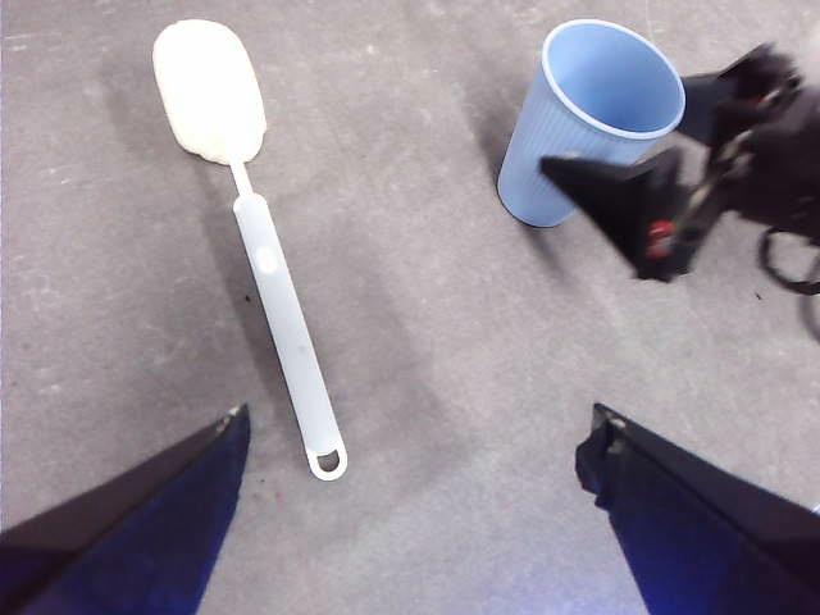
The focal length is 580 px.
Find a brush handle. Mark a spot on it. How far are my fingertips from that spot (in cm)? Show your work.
Where the fingertips would meet: pixel (419, 425), depth ≈ 13.3 cm
Brush handle: pixel (279, 301), depth ≈ 31.6 cm
Forward = object depth − fingertip depth = 31.6 − 13.3 = 18.3 cm
Right of the fingertips ≈ -7.6 cm
Down from the fingertips ≈ -3.0 cm
Distance = √(forward² + right² + down²) = √(18.3² + (-7.6)² + (-3.0)²) = 20.0 cm
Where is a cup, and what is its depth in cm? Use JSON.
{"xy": [605, 96], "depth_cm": 35.7}
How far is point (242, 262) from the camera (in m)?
0.340
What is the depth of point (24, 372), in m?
0.290
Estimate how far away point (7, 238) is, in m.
0.316
